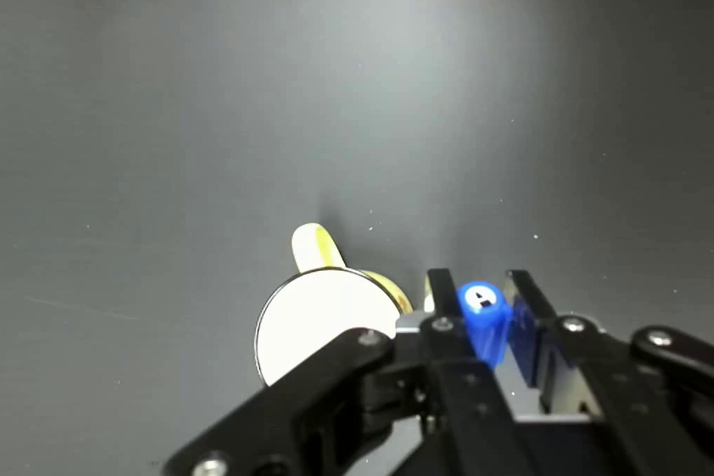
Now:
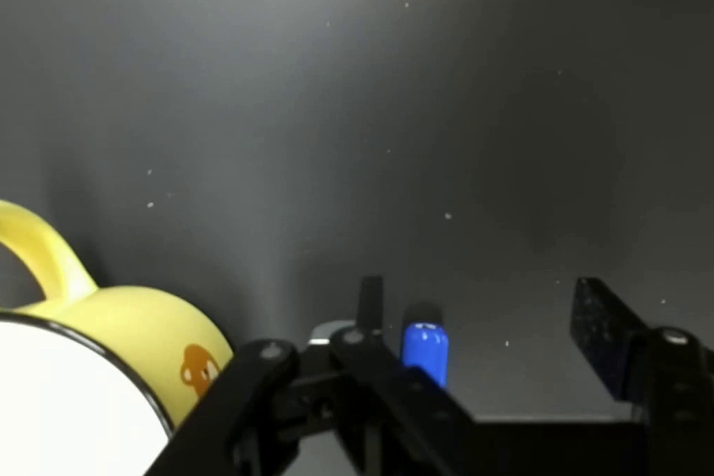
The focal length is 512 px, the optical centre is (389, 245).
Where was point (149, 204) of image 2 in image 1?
[369, 228]
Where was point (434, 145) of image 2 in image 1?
[528, 195]
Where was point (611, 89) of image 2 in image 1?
[638, 161]
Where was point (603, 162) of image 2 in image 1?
[633, 205]
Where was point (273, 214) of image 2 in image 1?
[435, 234]
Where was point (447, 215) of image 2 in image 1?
[535, 235]
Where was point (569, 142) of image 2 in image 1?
[611, 193]
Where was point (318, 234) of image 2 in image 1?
[460, 246]
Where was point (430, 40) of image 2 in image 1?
[525, 136]
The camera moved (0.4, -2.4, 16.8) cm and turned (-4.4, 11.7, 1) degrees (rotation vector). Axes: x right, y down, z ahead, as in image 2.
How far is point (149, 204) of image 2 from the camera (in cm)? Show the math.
Match in image 1: (369, 228)
Lens distortion: small
With the camera's turn undone = (369, 228) rotated by (4.4, -11.7, -1) degrees = (261, 189)
Shift in x = 261 − 149 = 112 px
Pixels from centre = 261 − 389 = -128 px
Depth = (focal length × move right − pixels from centre × move ahead) ÷ shift = (512 × 0.4 − (-128) × 16.8) ÷ 112 = (204.8 − (-2150.4)) ÷ 112 = 2355.2 ÷ 112 = 21.0 cm
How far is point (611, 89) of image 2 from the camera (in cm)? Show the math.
Match in image 1: (638, 161)
Lens distortion: small
With the camera's turn undone = (638, 161) rotated by (4.4, -11.7, -1) degrees = (520, 124)
Shift in x = 520 − 611 = -91 px
Pixels from centre = 520 − 389 = 131 px
Depth = (focal length × move right − pixels from centre × move ahead) ÷ shift = (512 × 0.4 − 131 × 16.8) ÷ (-91) = (204.8 − 2200.8) ÷ (-91) = -1996 ÷ (-91) = 21.9 cm
